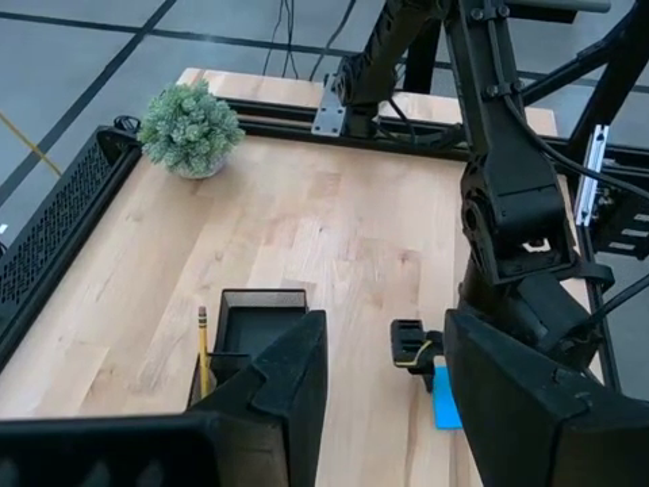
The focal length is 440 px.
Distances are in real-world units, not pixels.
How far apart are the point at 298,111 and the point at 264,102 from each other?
0.230ft

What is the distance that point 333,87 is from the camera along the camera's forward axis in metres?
0.837

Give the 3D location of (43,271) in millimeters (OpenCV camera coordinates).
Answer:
(-377, 37, 604)

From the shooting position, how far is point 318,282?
0.613m

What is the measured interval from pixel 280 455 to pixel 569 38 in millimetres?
3170

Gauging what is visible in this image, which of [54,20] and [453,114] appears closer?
[453,114]

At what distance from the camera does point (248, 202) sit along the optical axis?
2.313 feet

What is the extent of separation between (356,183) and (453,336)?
2.096 ft

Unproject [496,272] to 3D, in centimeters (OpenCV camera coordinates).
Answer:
(14.2, 2.4, 35.3)

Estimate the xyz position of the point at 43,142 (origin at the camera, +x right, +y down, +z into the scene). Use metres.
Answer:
(-1.274, -0.458, 2.047)

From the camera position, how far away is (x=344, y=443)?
483 millimetres

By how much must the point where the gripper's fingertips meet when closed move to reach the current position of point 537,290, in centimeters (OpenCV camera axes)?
(15.7, 1.8, 23.7)

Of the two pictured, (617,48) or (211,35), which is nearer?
(617,48)

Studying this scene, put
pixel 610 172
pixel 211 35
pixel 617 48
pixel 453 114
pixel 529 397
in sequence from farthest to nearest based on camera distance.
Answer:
1. pixel 211 35
2. pixel 453 114
3. pixel 610 172
4. pixel 617 48
5. pixel 529 397

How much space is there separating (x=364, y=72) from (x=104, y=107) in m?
1.989

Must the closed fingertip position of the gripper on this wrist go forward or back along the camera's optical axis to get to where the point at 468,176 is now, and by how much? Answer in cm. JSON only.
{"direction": "forward", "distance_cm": 26.3}

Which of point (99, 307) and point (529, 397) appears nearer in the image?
point (529, 397)

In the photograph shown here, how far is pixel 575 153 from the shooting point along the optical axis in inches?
27.16

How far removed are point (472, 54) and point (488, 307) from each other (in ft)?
0.697

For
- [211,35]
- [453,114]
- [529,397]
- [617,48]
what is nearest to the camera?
[529,397]

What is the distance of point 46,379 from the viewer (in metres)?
0.532

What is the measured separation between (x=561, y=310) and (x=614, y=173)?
0.523 m

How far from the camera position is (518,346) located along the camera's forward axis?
0.081 metres

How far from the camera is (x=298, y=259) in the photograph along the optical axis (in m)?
0.636

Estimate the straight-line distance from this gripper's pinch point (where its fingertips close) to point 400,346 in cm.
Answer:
37.7

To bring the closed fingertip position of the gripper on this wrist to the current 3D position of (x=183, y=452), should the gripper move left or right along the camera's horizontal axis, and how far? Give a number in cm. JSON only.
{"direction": "left", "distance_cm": 2.7}

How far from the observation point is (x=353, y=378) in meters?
0.529
